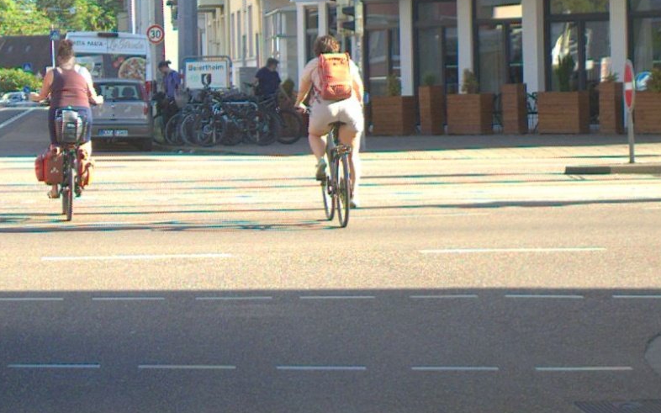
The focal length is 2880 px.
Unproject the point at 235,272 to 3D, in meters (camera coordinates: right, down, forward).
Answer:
(-0.70, 0.48, 21.21)

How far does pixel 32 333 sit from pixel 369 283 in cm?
399

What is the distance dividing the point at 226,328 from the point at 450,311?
1833 mm

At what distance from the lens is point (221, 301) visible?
18909 millimetres

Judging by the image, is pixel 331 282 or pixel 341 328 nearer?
pixel 341 328

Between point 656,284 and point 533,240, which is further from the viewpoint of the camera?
point 533,240

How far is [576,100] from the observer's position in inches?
2243

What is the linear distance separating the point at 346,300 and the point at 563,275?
244 centimetres

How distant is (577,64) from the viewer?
61.3 meters

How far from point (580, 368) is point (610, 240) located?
31.7 feet

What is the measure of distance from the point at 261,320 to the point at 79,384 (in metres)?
3.54

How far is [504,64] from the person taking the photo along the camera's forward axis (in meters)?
62.9

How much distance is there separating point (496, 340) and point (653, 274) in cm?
453

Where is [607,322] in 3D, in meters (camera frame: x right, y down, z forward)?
(1.68, 0.70, 17.67)

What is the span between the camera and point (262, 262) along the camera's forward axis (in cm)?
2245

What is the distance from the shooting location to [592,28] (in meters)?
61.8

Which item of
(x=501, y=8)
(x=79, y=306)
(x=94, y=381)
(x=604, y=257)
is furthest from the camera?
(x=501, y=8)

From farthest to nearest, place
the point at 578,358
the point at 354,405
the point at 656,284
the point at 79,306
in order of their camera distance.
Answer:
the point at 656,284
the point at 79,306
the point at 578,358
the point at 354,405

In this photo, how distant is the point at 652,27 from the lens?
59.7 metres

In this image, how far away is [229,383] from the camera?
14.4m

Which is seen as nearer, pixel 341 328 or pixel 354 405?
pixel 354 405

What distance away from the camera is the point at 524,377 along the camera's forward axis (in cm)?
1479

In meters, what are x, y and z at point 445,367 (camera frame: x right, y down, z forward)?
(0.60, 0.84, 15.24)
